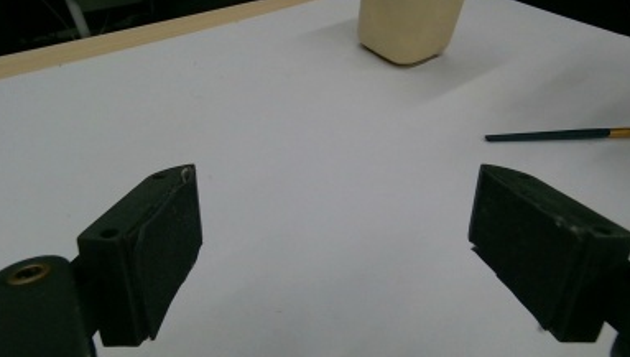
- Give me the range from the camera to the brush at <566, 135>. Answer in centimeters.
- 30.3 cm.
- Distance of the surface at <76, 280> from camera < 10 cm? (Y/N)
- Y.
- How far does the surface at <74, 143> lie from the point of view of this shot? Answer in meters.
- 0.273 m.
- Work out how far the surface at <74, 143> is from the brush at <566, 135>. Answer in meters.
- 0.400 m.
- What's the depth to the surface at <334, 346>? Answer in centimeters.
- 17.4 cm.
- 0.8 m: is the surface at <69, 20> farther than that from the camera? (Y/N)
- Y.
